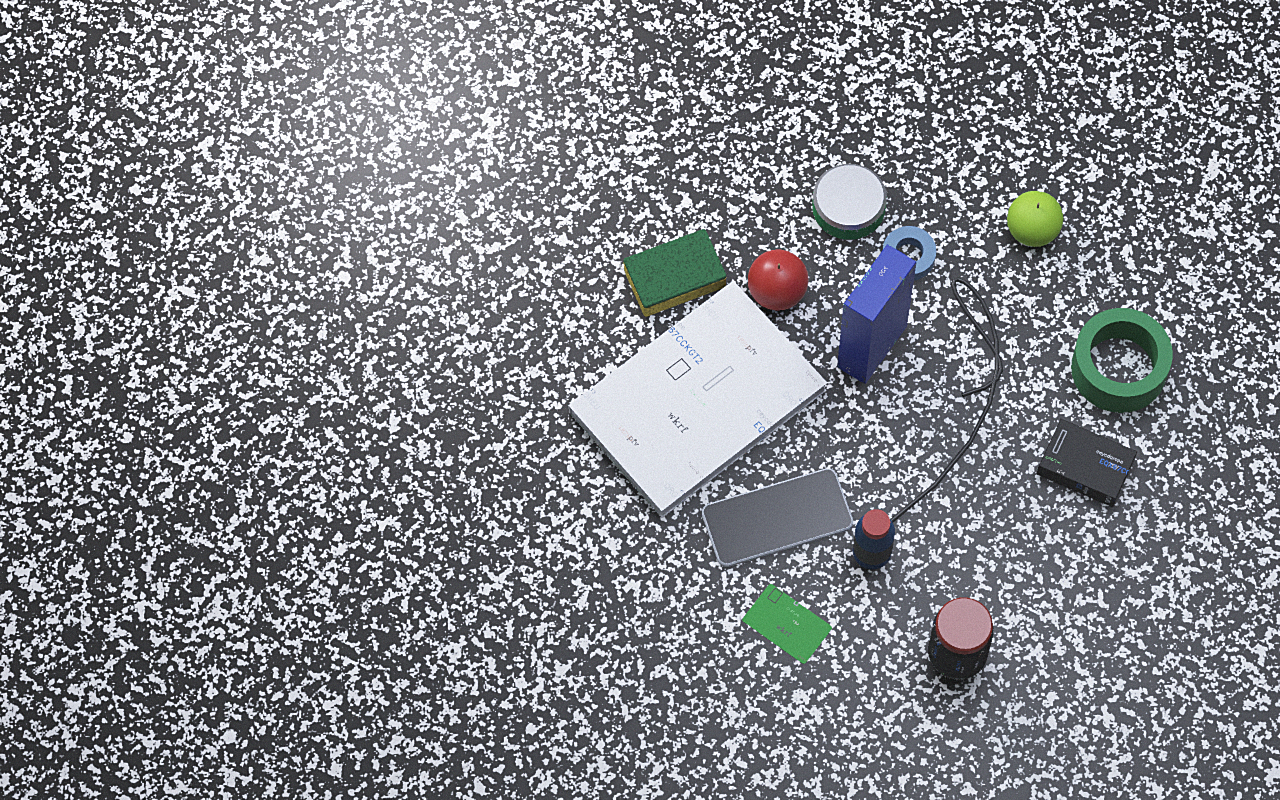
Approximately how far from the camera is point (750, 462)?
358.8cm

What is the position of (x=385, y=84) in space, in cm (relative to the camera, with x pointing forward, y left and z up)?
(378.1, 30.1, 37.4)

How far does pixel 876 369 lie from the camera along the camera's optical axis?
362.9 cm

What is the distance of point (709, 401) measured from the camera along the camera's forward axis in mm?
3592

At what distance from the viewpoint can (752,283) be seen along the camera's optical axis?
3.622 meters

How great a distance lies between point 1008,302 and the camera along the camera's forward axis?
3.658m

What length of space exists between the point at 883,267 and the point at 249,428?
0.741m

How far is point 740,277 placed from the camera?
367.6 centimetres

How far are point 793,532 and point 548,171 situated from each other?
0.533 m

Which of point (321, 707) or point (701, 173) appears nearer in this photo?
point (321, 707)

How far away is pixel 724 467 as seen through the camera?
141.08 inches

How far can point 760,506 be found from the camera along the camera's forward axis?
3.558 m

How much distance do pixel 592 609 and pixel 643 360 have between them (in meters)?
0.295

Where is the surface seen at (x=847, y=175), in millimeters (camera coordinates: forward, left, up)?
(3685, -240, 259)

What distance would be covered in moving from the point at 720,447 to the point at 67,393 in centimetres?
74.7
